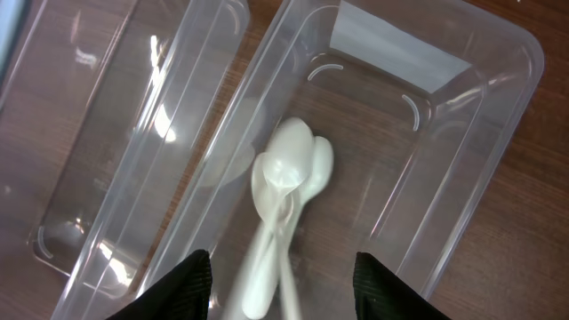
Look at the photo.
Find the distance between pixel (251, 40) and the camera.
Approximately 255 millimeters.
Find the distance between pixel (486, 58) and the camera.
Approximately 156 millimeters.
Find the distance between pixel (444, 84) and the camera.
Approximately 207 millimeters.
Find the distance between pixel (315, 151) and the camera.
Approximately 234 millimeters.
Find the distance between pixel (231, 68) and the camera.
Approximately 256 millimeters.
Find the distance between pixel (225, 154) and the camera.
Approximately 254 millimeters.
